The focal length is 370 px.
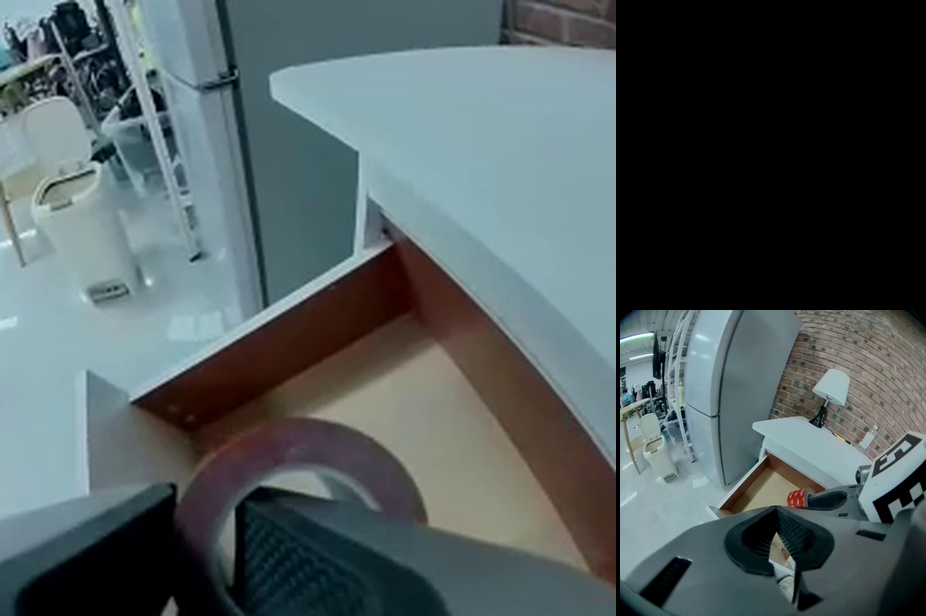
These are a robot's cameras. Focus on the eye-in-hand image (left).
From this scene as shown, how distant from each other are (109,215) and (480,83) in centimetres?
99.7

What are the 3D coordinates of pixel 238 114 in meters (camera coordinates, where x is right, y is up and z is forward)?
(-0.085, 0.264, 0.469)

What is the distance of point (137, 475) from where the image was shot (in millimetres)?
265

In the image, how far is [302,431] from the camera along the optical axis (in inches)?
3.99

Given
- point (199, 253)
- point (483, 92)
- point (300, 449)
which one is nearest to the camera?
point (300, 449)

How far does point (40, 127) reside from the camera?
2.675ft

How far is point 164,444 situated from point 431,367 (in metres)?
0.261

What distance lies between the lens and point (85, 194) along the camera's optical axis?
82.9cm

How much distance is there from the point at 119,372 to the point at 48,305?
48.2 centimetres

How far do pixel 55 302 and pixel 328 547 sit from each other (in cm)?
138.4

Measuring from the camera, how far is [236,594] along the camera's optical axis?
9.3 cm

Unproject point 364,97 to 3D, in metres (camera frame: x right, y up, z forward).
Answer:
(0.033, 0.107, 0.182)

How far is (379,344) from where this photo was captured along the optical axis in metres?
0.369

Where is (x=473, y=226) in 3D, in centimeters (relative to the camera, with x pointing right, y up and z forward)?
(5.0, 2.4, 11.0)

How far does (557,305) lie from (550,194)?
0.054 meters

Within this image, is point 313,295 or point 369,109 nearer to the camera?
point 369,109

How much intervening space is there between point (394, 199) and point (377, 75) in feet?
0.259

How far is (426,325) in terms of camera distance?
353mm

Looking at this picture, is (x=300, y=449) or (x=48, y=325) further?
(x=48, y=325)

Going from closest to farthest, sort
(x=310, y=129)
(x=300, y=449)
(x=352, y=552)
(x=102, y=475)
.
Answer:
(x=352, y=552) → (x=300, y=449) → (x=102, y=475) → (x=310, y=129)

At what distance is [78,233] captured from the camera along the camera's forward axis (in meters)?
0.879

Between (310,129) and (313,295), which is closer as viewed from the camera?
(313,295)

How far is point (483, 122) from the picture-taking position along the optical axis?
0.531ft
